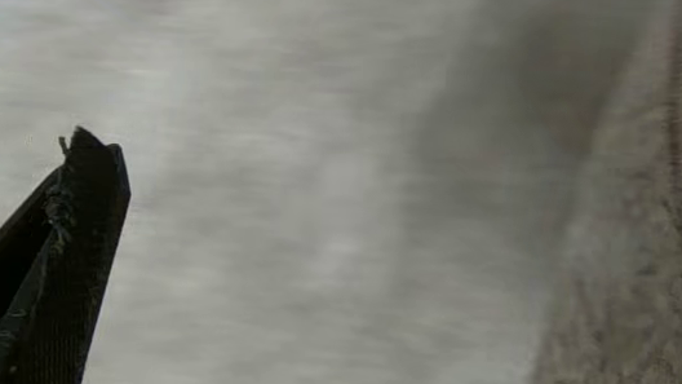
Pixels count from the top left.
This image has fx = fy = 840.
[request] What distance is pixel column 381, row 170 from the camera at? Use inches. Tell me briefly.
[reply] Relative to the camera, pixel column 381, row 170 sits at a depth of 13.0 in.
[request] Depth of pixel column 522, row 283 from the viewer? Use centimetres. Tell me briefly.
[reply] Along the camera's viewing axis, pixel column 522, row 283 is 35.3 cm out.
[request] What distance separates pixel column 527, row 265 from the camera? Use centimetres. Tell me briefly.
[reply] Pixel column 527, row 265 has a depth from the camera of 35.0 cm.
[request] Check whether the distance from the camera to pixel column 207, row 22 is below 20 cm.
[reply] no
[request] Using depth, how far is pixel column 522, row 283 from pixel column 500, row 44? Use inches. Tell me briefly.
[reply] As the crow flies, pixel column 522, row 283 to pixel column 500, row 44 is 4.0 in.
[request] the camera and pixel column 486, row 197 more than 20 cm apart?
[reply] yes
